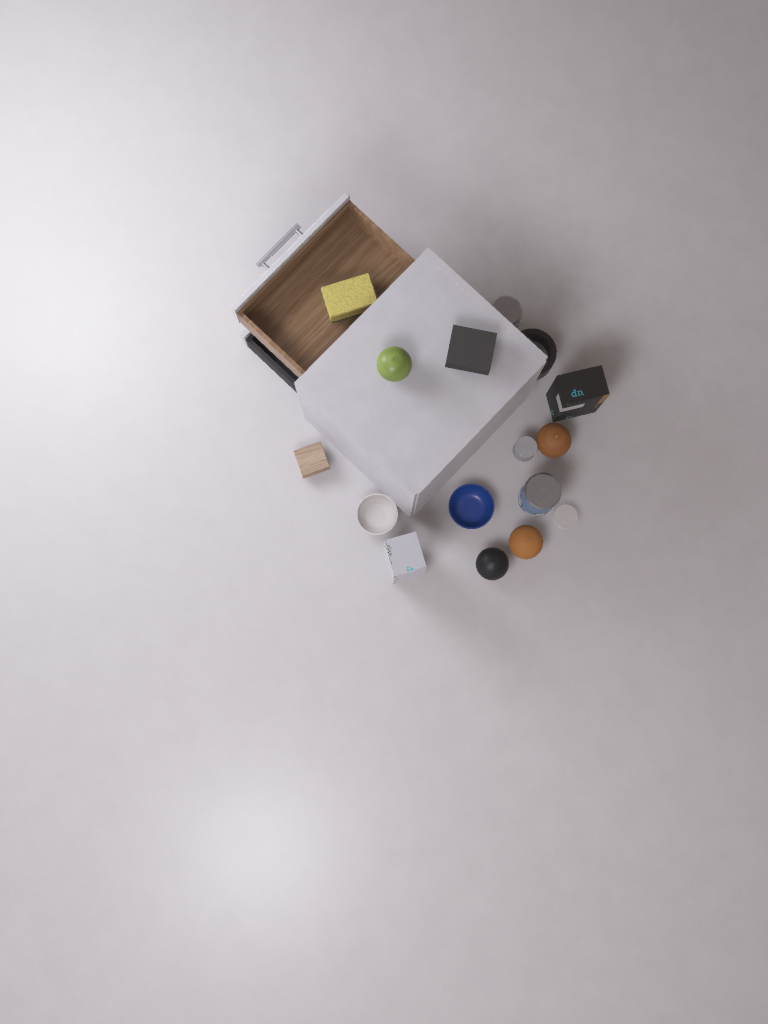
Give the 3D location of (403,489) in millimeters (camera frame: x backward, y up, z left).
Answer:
(-2190, 41, -36)

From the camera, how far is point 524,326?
8.222 feet

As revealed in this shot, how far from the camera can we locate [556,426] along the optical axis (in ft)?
7.93

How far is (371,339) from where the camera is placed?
7.171ft

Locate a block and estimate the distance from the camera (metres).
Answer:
(312, 460), 2.430 metres

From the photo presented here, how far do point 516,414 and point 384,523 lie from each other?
0.36 metres

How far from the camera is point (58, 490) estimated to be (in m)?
2.46

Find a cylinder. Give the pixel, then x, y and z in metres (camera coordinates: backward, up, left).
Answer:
(524, 448), at (-2.422, 0.128, -0.284)

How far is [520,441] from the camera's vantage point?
2424mm

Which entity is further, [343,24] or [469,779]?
[343,24]

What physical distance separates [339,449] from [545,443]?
0.42 m

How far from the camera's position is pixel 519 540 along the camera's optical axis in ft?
7.82

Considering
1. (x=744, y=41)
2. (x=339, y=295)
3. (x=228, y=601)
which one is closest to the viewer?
(x=339, y=295)

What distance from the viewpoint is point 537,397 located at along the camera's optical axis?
2.49 meters

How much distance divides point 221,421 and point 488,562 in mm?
622

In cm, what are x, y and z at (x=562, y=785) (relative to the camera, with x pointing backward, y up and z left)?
(-238.1, -54.3, -35.4)

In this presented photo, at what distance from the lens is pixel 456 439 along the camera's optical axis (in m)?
2.16

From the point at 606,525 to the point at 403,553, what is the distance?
0.47 meters

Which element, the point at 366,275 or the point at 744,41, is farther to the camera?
the point at 744,41
